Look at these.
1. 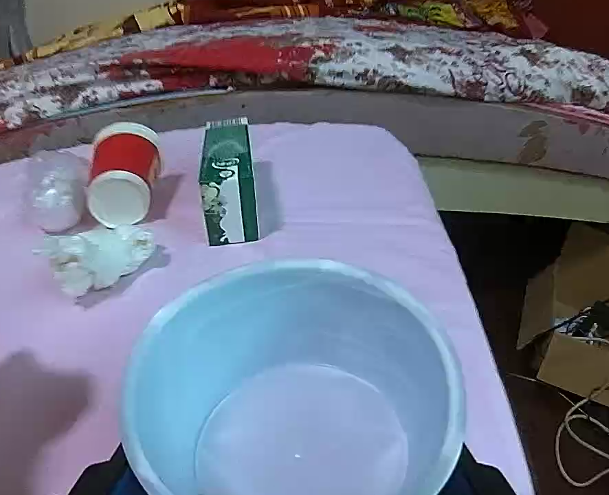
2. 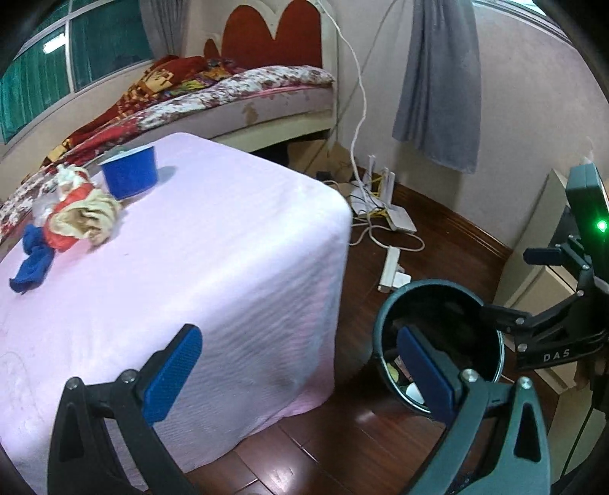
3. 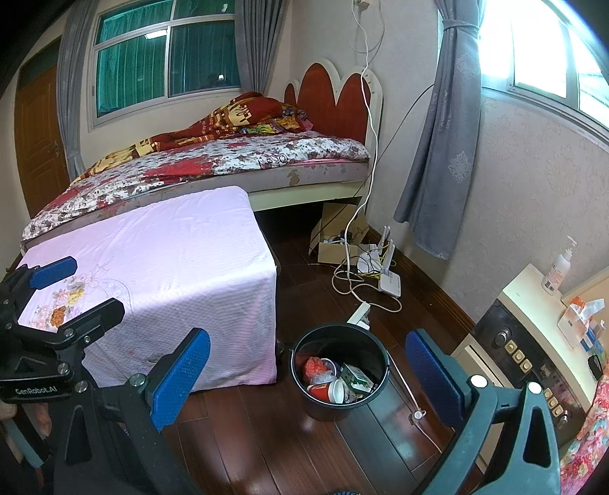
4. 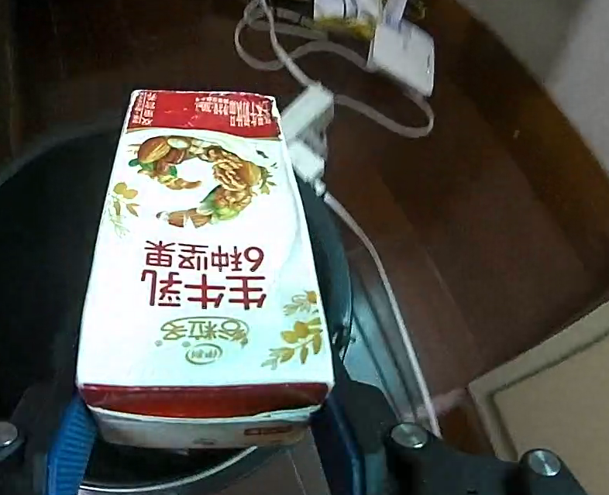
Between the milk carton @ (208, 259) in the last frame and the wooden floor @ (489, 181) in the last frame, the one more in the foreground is the milk carton.
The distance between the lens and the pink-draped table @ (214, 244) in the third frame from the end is 158 millimeters.
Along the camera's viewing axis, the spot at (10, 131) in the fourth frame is 447 millimeters out.
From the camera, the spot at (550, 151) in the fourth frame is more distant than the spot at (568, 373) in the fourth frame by 351 millimeters.
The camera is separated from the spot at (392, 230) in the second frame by 821 millimeters.
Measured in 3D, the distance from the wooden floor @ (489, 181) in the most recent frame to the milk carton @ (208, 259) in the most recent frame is 643 millimeters.
